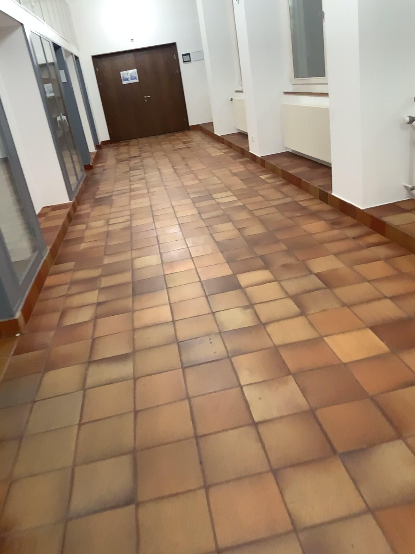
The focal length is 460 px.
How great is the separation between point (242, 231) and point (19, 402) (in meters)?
2.44

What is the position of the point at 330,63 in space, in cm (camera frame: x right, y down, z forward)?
(104, -175, 387)

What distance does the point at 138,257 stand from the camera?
3898 mm

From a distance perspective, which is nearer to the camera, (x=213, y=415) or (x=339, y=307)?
(x=213, y=415)

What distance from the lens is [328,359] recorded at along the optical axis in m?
2.21

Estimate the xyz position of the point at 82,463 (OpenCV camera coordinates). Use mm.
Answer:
(-496, 765, 1832)

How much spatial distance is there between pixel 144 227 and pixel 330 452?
10.9ft

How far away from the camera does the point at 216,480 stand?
1649mm

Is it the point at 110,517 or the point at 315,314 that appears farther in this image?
the point at 315,314

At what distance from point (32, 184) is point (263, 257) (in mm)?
2794

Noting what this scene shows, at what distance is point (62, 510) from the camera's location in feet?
5.36

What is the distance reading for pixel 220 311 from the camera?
2811 mm

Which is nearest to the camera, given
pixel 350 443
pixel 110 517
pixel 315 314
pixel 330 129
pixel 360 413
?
pixel 110 517

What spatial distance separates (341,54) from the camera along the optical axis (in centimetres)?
362

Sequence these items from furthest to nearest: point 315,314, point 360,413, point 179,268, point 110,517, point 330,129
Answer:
point 330,129 → point 179,268 → point 315,314 → point 360,413 → point 110,517

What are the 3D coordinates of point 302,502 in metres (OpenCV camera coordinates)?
(0.32, 0.76, 1.52)

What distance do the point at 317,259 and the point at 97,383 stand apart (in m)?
1.78

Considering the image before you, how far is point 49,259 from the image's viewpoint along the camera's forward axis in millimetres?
4145

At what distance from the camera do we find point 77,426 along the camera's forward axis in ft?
6.70

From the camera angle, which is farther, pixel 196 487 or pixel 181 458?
pixel 181 458

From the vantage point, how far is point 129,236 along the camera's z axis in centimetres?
446

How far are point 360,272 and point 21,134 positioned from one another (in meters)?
3.75

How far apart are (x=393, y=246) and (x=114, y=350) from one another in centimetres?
209
